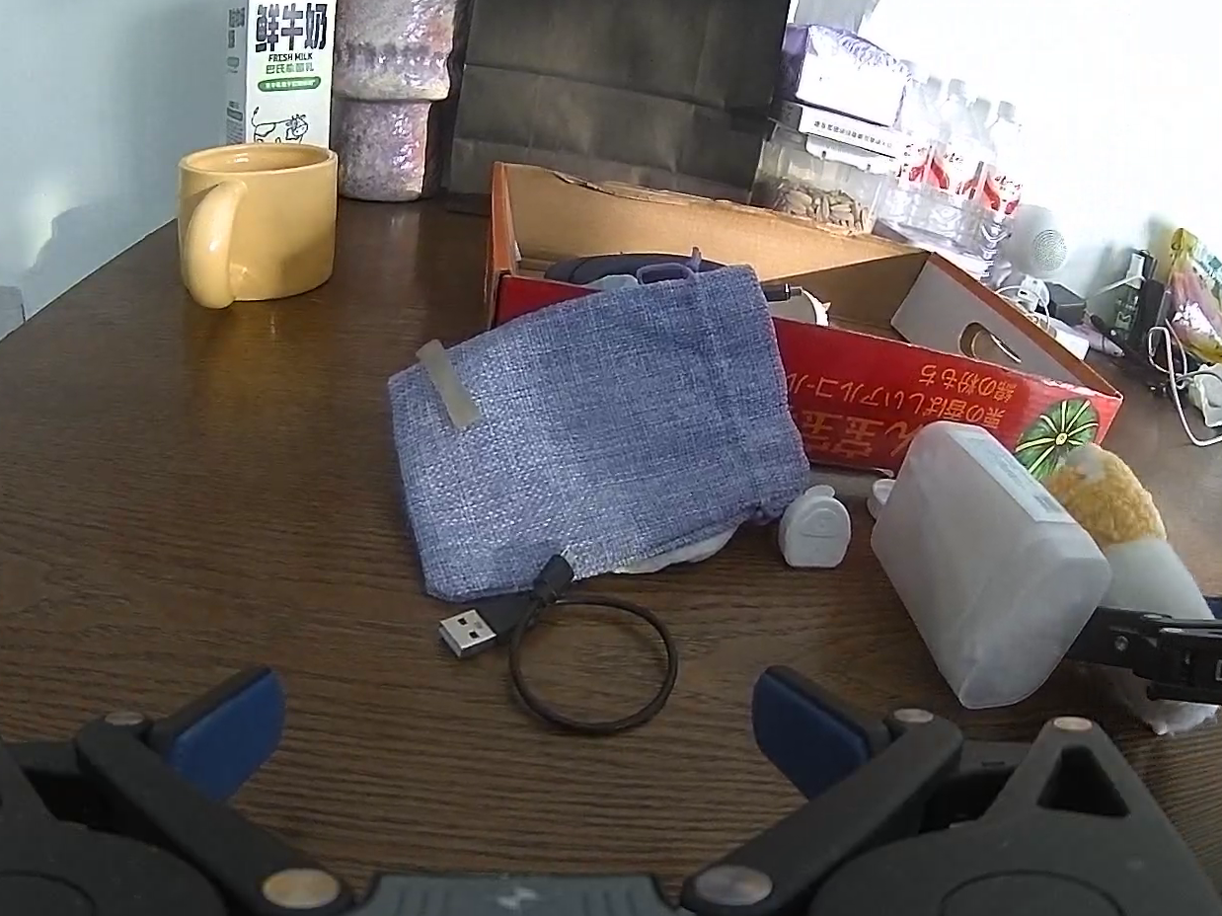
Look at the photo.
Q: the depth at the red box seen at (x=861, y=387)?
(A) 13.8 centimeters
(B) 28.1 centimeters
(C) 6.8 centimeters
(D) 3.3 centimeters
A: B
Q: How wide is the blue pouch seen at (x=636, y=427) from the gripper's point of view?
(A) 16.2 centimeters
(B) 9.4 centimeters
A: B
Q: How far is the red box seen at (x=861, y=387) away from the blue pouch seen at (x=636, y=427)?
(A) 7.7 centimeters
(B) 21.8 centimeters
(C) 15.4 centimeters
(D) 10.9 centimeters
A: D
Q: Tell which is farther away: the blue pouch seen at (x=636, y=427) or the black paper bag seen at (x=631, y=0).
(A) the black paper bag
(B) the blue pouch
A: A
